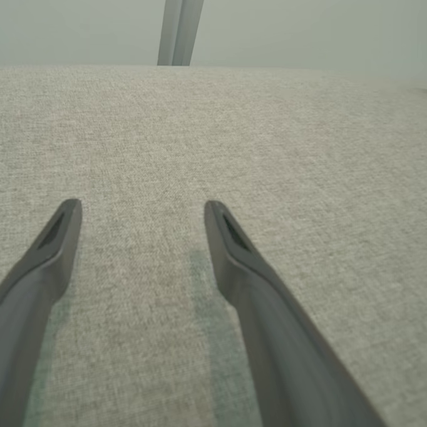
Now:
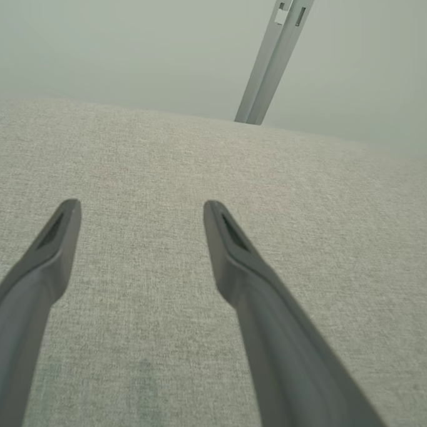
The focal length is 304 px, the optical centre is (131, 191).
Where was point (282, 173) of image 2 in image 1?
[231, 131]
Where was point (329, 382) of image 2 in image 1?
on the gripper
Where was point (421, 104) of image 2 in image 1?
[355, 21]
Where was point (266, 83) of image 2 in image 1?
[185, 17]
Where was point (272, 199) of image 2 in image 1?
[225, 187]
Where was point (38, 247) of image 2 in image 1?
on the gripper
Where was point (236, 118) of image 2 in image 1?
[158, 67]
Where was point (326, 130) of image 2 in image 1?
[260, 66]
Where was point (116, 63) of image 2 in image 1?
out of view
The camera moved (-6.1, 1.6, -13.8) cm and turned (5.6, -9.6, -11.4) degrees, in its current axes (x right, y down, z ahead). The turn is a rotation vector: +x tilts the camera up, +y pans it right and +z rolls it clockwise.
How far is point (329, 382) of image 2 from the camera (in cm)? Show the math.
Match in image 1: it moves with the camera, so can't triangulate
Estimated depth ≈ 5.3 cm
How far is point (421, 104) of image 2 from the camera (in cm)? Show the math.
Match in image 1: (355, 21)
Lens distortion: too large to triangulate
Estimated depth ≈ 69.4 cm
